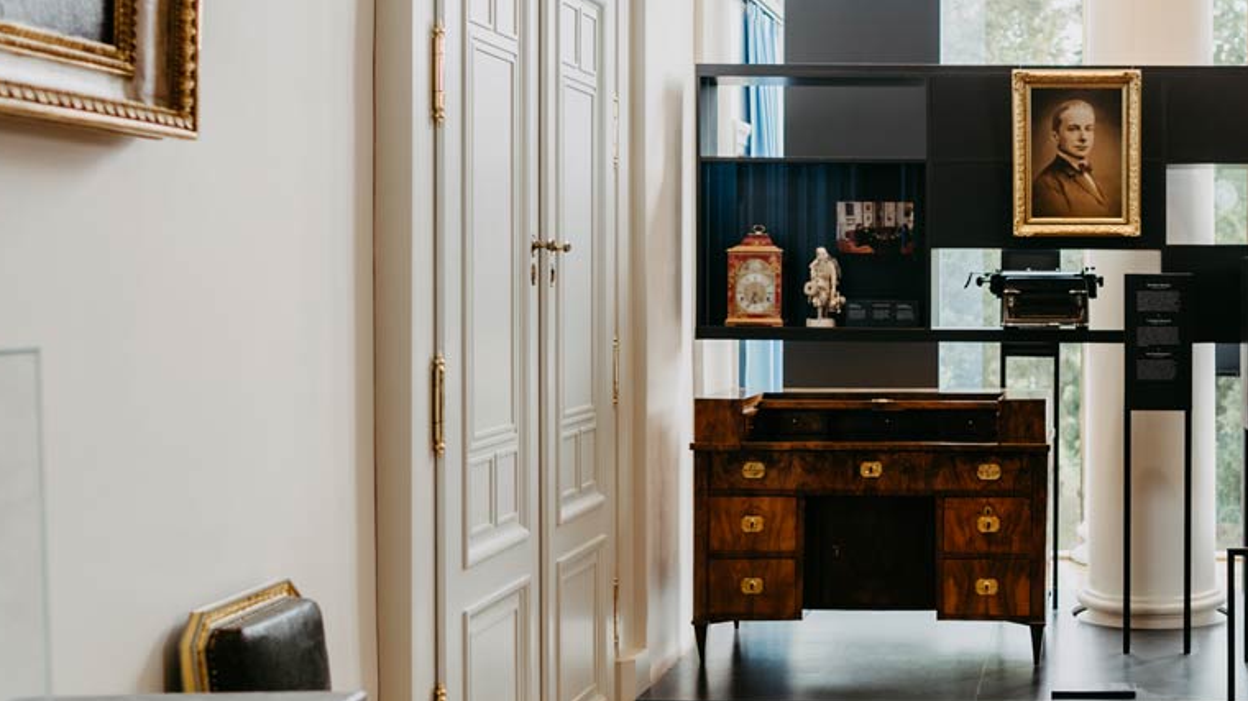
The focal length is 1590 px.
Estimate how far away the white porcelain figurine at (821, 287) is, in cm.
634.0
